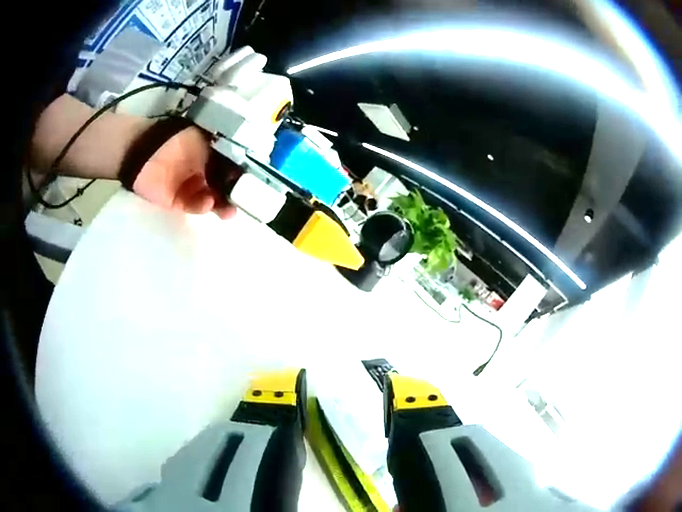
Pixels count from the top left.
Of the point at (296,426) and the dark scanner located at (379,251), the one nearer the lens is the point at (296,426).
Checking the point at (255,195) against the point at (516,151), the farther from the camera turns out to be the point at (516,151).
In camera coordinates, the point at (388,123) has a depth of 358 cm.
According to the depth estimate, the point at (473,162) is 299 cm from the camera.
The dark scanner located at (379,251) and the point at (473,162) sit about 360 cm from each other.
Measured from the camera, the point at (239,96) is 11 cm away.
